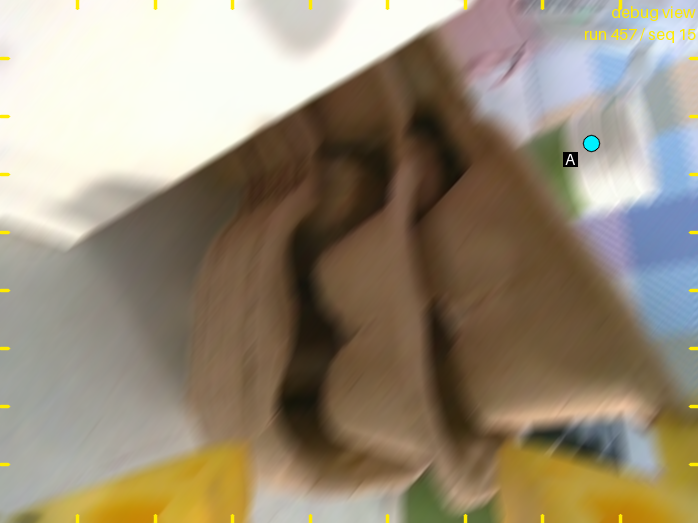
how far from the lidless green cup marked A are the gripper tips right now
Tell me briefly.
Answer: approx 0.356 meters
